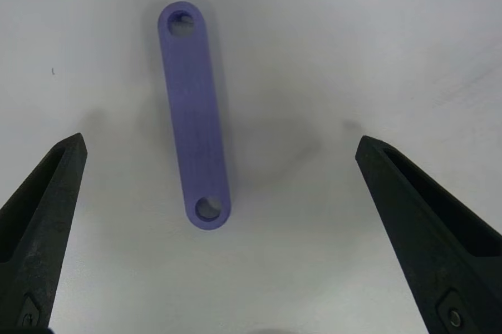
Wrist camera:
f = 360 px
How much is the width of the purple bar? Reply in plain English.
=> In reality, the purple bar is 1.9 cm wide.
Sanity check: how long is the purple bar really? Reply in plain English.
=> A ruler laid along the purple bar would read about 8.8 cm.
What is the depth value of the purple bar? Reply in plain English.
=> The purple bar lies at roughly 13.8 cm from the camera.
